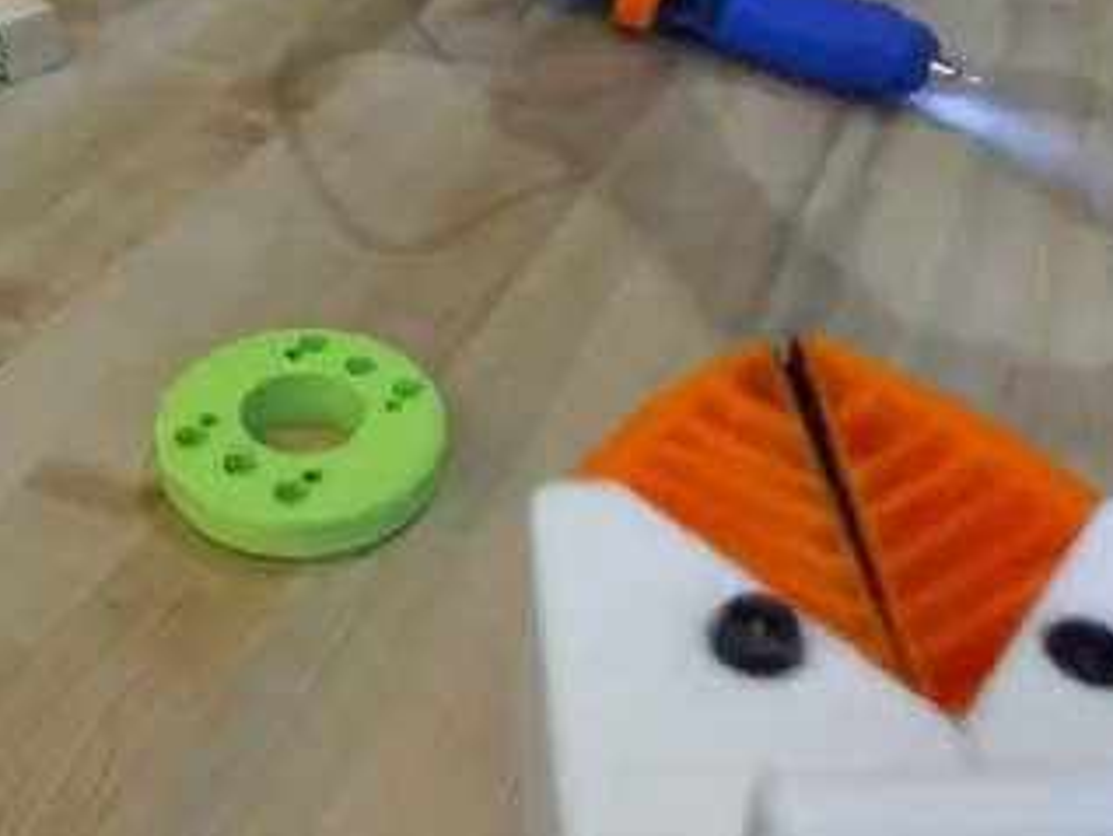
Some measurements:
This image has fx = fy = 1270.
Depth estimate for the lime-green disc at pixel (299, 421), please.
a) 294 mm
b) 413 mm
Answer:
b
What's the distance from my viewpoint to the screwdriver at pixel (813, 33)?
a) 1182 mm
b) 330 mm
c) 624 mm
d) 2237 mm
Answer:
c
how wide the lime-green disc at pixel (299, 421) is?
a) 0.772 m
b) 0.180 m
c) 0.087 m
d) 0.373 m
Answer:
c
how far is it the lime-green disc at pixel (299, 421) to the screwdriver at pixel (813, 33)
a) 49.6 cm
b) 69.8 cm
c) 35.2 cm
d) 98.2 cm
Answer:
c
